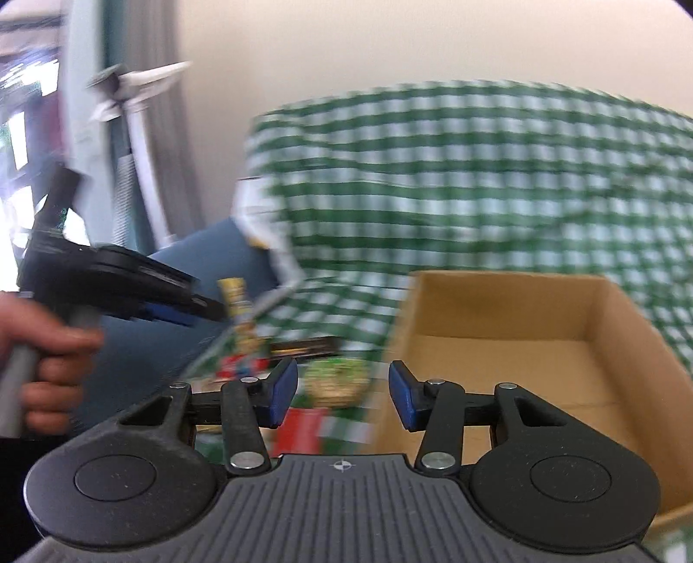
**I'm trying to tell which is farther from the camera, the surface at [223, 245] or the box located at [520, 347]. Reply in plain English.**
Comparing the box located at [520, 347] and the surface at [223, 245], the more distant object is the surface at [223, 245].

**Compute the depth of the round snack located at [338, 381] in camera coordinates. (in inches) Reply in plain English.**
From the viewpoint of this photo, the round snack located at [338, 381] is 16 inches away.

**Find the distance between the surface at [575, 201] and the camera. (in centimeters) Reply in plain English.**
The surface at [575, 201] has a depth from the camera of 52 centimeters.

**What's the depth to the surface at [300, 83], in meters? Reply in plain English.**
The camera sees the surface at [300, 83] at a depth of 0.79 meters.

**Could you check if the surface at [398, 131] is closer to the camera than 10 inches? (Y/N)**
N.

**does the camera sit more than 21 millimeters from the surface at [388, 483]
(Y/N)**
Y.

